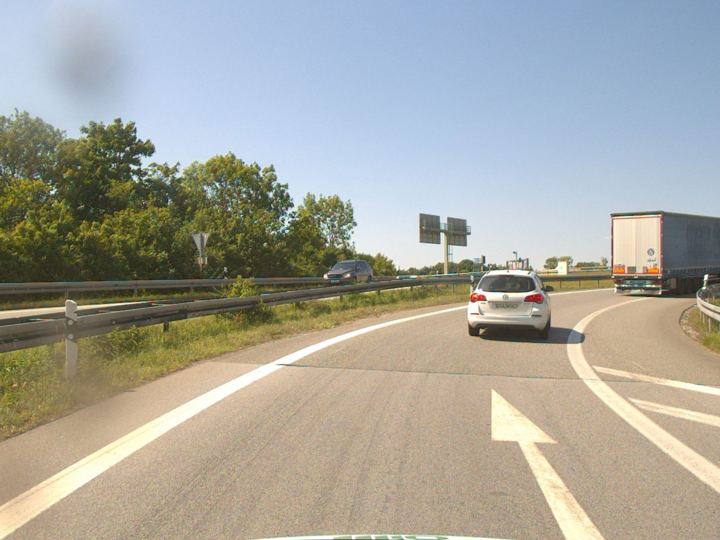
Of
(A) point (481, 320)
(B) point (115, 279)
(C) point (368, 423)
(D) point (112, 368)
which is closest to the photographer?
(C) point (368, 423)

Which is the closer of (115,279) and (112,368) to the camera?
(112,368)

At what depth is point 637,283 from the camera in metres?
36.2

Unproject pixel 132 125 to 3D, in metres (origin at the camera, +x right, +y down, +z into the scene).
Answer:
(-14.01, -8.47, 44.57)

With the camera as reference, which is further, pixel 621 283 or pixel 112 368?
pixel 621 283

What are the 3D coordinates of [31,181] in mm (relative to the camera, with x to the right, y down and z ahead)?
(-16777, -4313, 36899)

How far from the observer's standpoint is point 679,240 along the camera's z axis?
37442 mm

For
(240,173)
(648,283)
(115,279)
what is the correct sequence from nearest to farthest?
1. (115,279)
2. (648,283)
3. (240,173)

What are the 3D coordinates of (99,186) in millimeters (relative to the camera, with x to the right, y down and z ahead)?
(-14433, -4417, 40034)

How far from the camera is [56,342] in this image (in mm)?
9703

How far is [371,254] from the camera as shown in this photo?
72.1 metres

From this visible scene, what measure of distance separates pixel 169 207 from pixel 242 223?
4.36m

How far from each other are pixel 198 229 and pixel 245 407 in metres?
33.5

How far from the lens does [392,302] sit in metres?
27.6

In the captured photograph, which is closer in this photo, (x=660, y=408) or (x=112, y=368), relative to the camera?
(x=660, y=408)

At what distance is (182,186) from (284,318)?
114 feet

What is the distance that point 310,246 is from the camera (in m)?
49.3

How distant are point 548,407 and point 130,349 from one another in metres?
6.27

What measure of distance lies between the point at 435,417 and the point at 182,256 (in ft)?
106

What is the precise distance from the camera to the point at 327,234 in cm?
6357

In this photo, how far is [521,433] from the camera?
274 inches

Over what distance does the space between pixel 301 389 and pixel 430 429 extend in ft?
7.92

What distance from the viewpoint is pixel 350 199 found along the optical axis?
61.5 m
